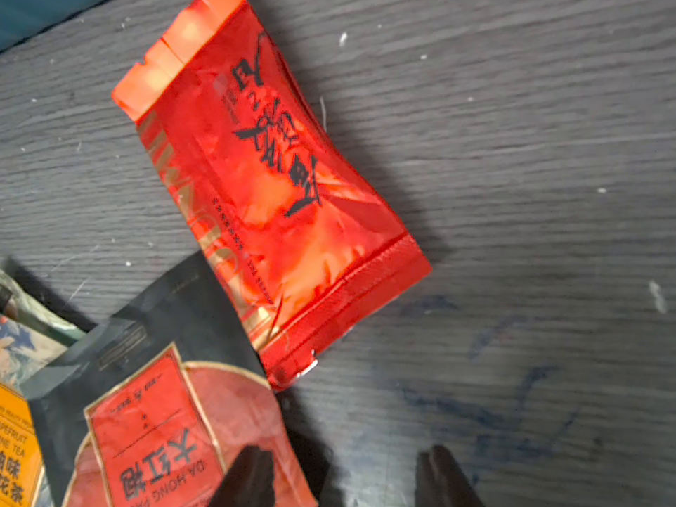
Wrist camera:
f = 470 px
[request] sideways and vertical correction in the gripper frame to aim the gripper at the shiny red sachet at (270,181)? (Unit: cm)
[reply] left by 2.4, up by 3.5
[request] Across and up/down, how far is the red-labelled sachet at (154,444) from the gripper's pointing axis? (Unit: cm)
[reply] left by 5.7, down by 2.8
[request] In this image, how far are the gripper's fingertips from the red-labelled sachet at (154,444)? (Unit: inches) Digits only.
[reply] 2.7
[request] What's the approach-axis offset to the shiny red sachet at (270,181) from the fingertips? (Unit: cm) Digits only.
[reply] 5.2
